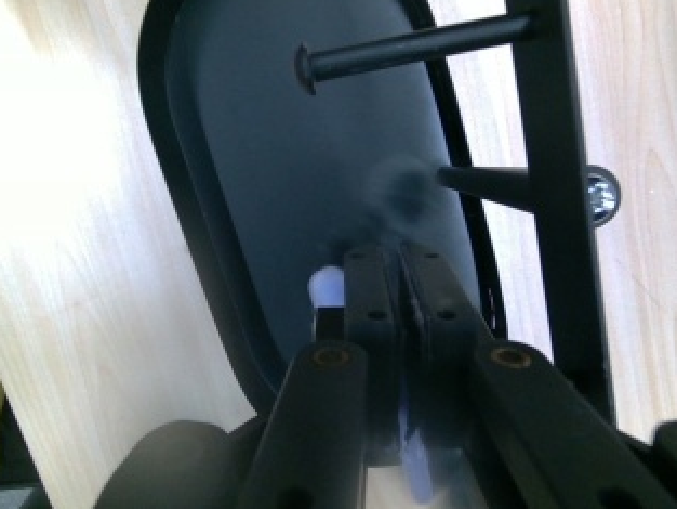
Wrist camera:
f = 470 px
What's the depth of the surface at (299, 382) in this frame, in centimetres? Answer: Approximately 6.6 centimetres
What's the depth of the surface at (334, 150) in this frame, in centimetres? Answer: Approximately 26.3 centimetres
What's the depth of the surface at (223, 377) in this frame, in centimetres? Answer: Approximately 30.1 centimetres
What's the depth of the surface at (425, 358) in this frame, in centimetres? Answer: Approximately 7.9 centimetres
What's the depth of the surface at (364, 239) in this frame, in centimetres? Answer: Approximately 27.1 centimetres
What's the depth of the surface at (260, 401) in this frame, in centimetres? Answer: Approximately 29.7 centimetres
